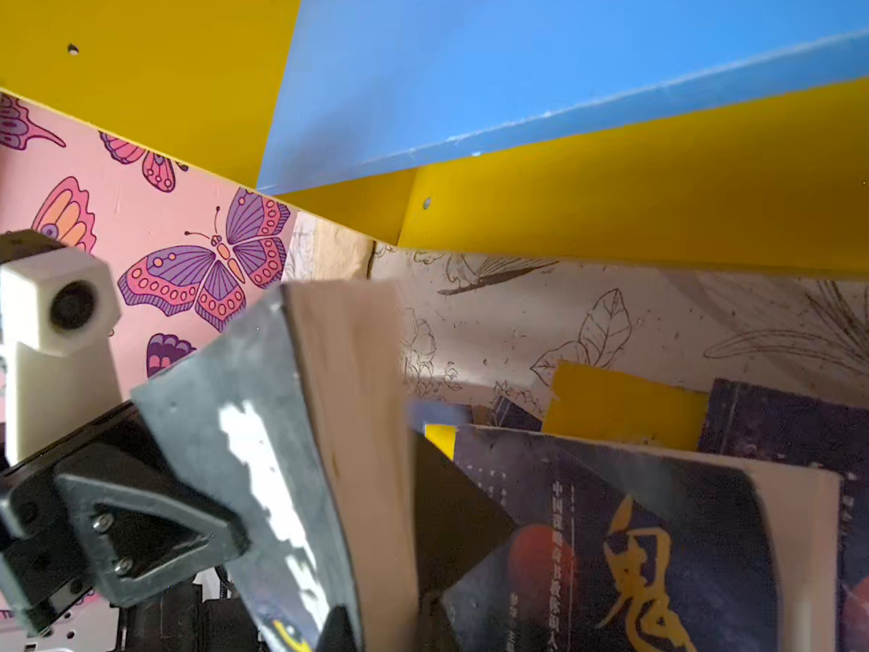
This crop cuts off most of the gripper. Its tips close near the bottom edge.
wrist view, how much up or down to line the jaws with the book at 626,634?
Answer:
down: 0.06m
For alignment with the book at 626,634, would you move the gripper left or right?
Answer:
right
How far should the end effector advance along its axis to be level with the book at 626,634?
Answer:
~0.04m
